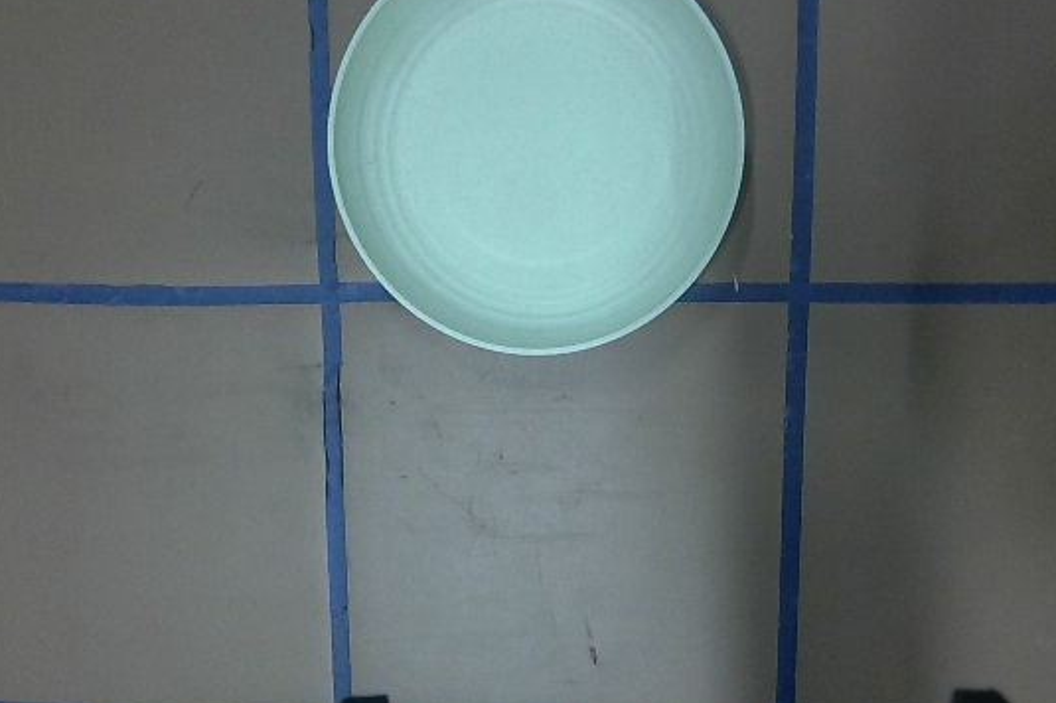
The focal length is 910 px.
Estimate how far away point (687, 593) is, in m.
0.486
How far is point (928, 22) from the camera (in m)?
0.440
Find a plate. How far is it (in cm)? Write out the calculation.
Pixel: (537, 127)
Edges: (328, 139), (743, 139)
Apparent span = 743 - 328 = 415 px
True span: about 19.9 cm
Distance from the camera = focal length * true span / apparent span = 910 * 19.9 / 415 = 43.6 cm
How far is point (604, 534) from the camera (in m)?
0.485
